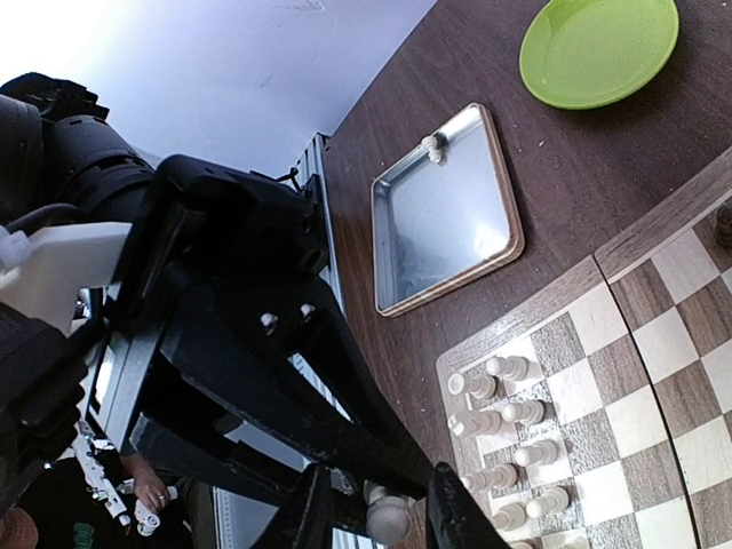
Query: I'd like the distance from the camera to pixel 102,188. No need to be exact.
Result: About 11 cm.
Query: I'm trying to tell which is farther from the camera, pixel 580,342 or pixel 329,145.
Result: Pixel 329,145.
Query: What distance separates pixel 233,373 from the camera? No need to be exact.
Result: About 8 cm.
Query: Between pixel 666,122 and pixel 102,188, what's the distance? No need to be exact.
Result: About 31 cm.
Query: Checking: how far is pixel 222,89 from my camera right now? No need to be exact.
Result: About 61 cm.
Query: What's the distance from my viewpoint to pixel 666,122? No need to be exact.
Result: About 20 cm.
